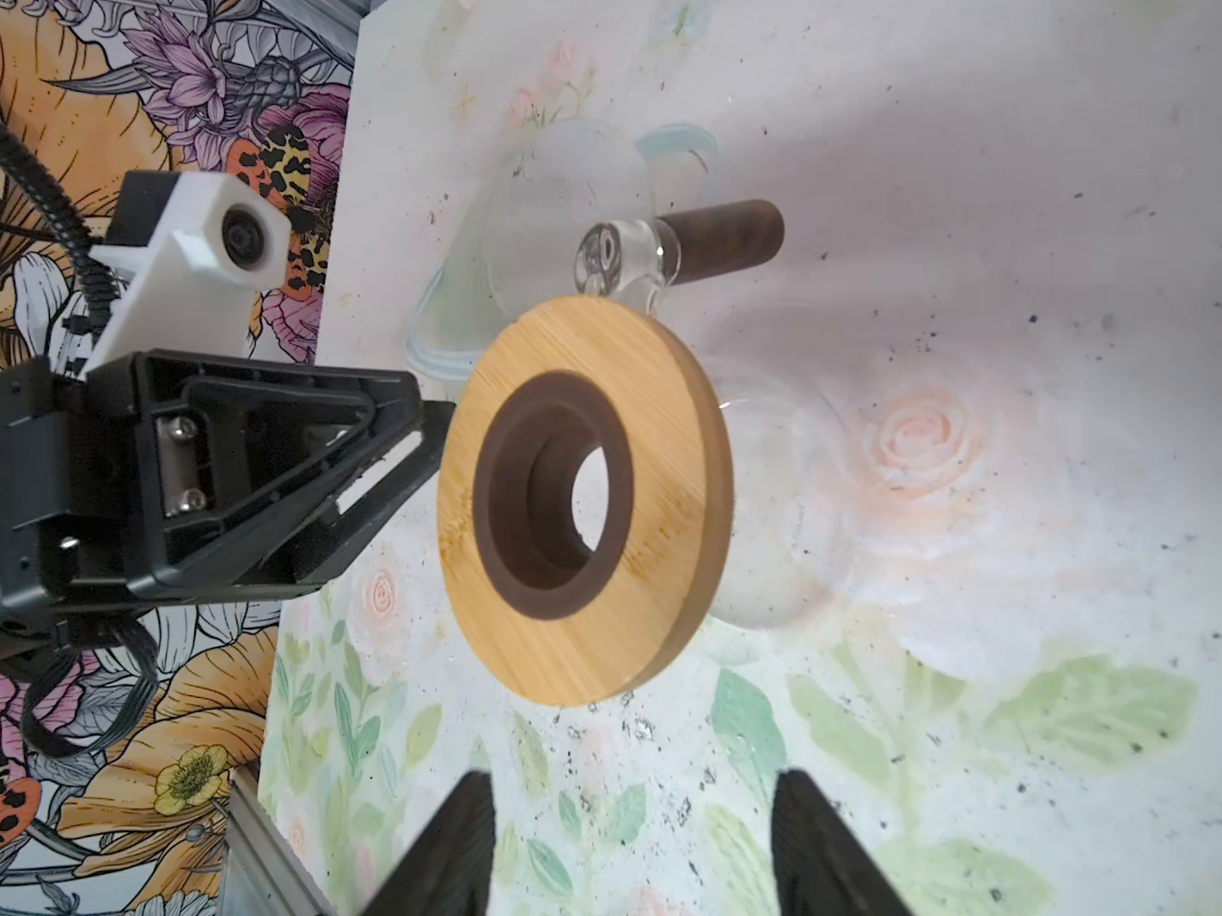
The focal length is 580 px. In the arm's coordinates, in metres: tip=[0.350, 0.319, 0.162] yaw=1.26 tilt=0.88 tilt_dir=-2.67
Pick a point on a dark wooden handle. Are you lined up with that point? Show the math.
Dark wooden handle: pixel (730, 236)
Going straight down, the gripper lands at: (895, 660)
Gap right in the picture: about -0.029 m
Gap up in the picture: about 0.136 m
Picture right, in the arm's axes = (cos(yaw), sin(yaw)) = (cos(1.26), sin(1.26)) = (0.306, 0.952)
Picture up, in the arm's axes = (-sin(yaw), cos(yaw)) = (-0.952, 0.306)
Move = gap right * picture right + gap up * picture up = -0.029 * (0.306, 0.952) + 0.136 * (-0.952, 0.306) = (-0.138, 0.014) m
Target = tip + move = (0.350, 0.319) + (-0.138, 0.014) = (0.212, 0.333) m
Length of the move = sqrt((-0.138)^2 + 0.014^2) = 0.139 m
Lined up (within 0.02 m)? 0.139 >= 0.02, so no
